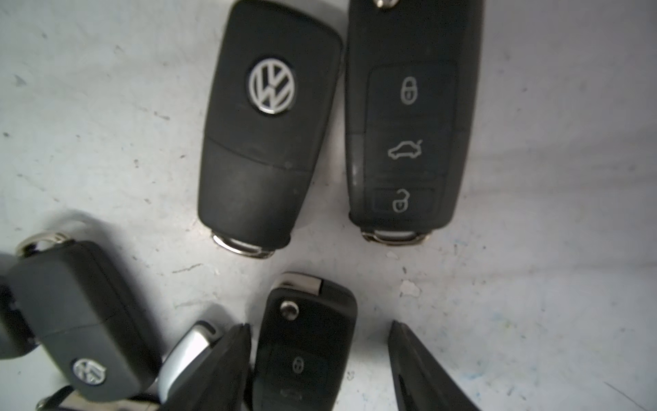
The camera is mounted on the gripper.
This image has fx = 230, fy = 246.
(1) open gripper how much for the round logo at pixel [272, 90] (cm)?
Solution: 1.3 cm
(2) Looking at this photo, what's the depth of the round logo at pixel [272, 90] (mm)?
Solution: 61 mm
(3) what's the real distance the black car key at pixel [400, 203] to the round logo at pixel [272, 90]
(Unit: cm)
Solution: 4.5 cm
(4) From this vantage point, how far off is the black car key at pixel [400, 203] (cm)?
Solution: 6.5 cm
